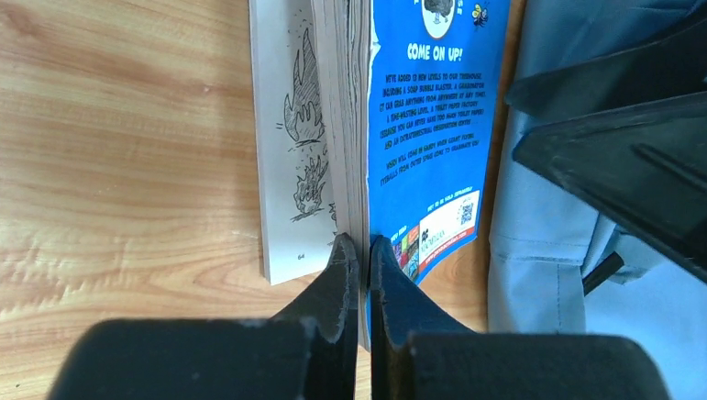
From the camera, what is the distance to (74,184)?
14.7 cm

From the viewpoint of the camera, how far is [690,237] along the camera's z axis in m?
0.13

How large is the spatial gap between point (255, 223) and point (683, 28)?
0.22m

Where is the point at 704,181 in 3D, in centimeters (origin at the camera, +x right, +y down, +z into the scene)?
(11.1, -0.6, 11.9)

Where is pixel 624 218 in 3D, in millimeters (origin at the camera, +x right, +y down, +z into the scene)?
(91, 6, 129)

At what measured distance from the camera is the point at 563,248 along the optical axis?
25.8cm

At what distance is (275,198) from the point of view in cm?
18.6

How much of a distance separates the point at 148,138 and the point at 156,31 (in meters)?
0.04

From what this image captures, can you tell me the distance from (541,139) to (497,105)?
12.6 centimetres

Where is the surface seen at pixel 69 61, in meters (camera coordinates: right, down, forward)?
(-0.095, -0.046, 0.135)

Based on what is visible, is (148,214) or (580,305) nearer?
(148,214)

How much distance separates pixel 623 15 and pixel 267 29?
0.21 m

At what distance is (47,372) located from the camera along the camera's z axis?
0.531 ft

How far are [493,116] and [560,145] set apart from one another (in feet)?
0.41

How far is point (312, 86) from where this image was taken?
18.1 cm

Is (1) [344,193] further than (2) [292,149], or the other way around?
(2) [292,149]

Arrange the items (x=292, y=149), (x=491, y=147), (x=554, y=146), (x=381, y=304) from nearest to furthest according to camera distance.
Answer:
(x=381, y=304) < (x=554, y=146) < (x=292, y=149) < (x=491, y=147)

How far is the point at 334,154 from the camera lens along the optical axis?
134mm

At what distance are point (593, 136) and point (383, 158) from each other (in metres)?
0.07

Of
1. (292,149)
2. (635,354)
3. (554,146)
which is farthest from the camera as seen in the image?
(292,149)

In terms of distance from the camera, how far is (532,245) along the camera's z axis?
0.26 m

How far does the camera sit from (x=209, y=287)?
0.19m

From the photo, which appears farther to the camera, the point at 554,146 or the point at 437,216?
the point at 437,216
